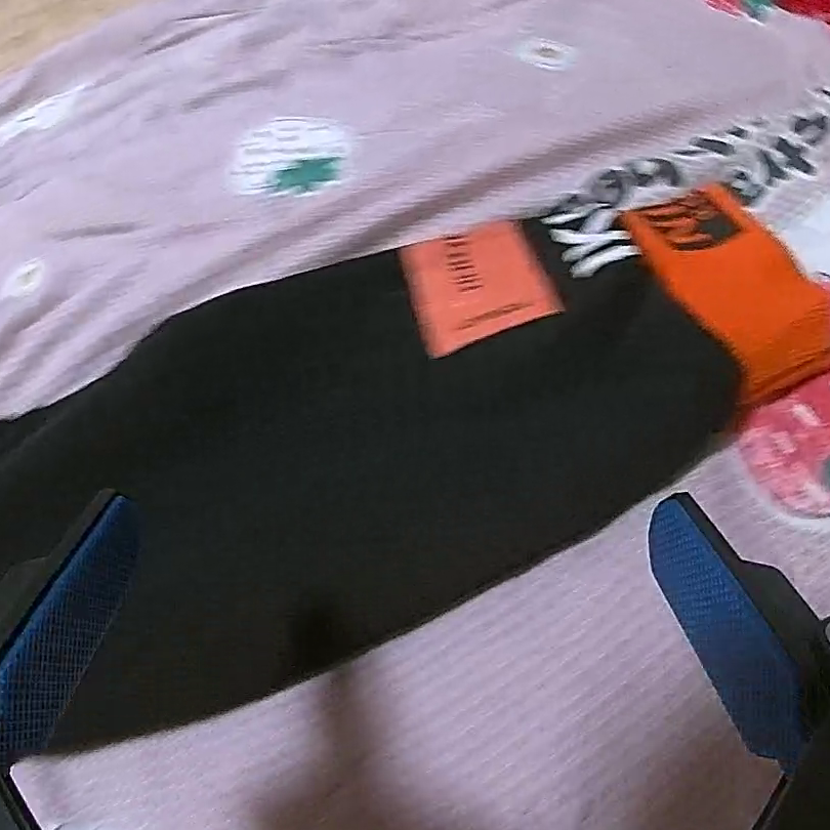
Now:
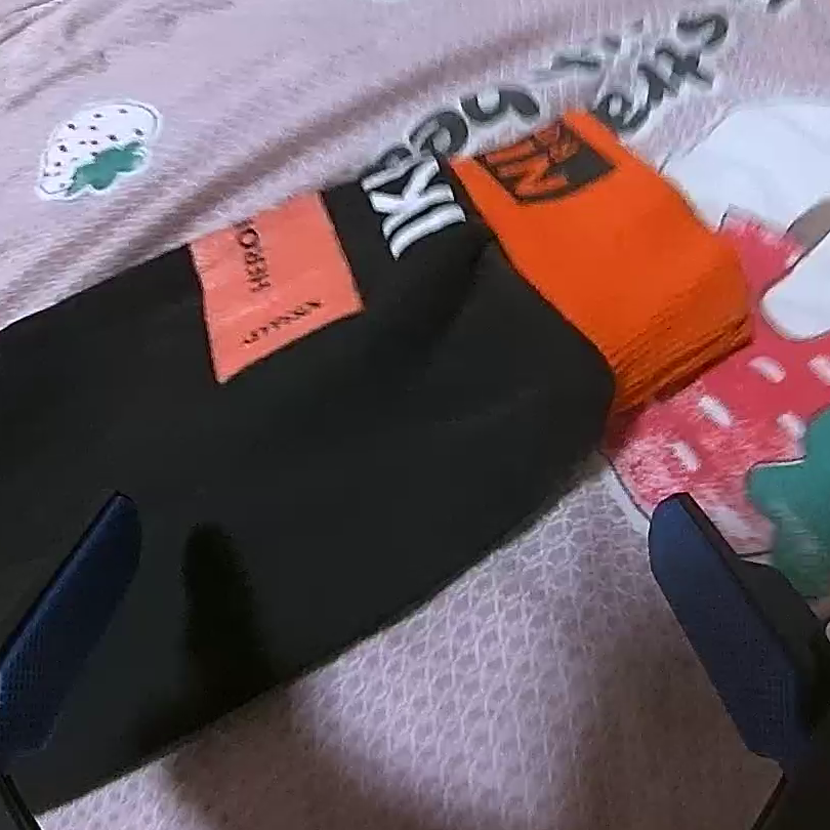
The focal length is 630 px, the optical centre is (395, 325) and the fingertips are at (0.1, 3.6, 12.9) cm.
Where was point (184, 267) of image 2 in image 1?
[398, 265]
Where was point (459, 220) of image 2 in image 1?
[633, 255]
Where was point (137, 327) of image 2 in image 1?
[357, 307]
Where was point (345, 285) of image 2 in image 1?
[546, 292]
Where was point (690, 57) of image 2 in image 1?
[799, 149]
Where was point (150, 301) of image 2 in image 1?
[368, 288]
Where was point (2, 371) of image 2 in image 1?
[220, 329]
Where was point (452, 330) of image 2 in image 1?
[626, 334]
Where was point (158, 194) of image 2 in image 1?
[364, 203]
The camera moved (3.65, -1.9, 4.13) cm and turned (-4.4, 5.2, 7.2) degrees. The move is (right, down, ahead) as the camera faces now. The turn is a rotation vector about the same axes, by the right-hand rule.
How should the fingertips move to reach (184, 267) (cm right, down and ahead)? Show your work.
In image 1: (398, 265)
Lens distortion: small
Corrected for the turn = (398, 265) rotated by (4.4, -5.2, -7.2) degrees = (330, 219)
Shift in x = 330 − 184 = 146 px
Pixels from centre = 330 − 395 = -65 px
Depth = (focal length × move right − pixels from centre × move ahead) / shift = (630 × 3.65 − (-65) × 4.13) / 146 = (2299.5 − (-268.45)) / 146 = 2567.95 / 146 = 17.6 cm
Right of the camera ≈ -6.1 cm
Down from the camera ≈ -1.7 cm
Offset = (right, down, depth) − fingertips = (-6.1, -1.7, 17.6) − (0.1, 3.6, 12.9) = (-6.2, -5.3, 4.7) cm
Would closing now pinch that exact spot? no
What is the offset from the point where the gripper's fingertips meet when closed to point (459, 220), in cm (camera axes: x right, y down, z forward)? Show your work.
In image 1: (633, 255)
Lens distortion: too large to triangulate
Depth by eye ≈ 14.8 cm
Right of the camera = (x − centre x) × depth / focal length = (459 − 395) × 14.8 / 630 = 1.5 cm
Down from the camera = (y − centre y) × depth / focal length = (220 − 325) × 14.8 / 630 = -2.5 cm
Offset = (right, down, depth) − fingertips = (1.5, -2.5, 14.8) − (0.1, 3.6, 12.9) = (1.4, -6.1, 1.9) cm
Would closing now pinch that exact spot? no
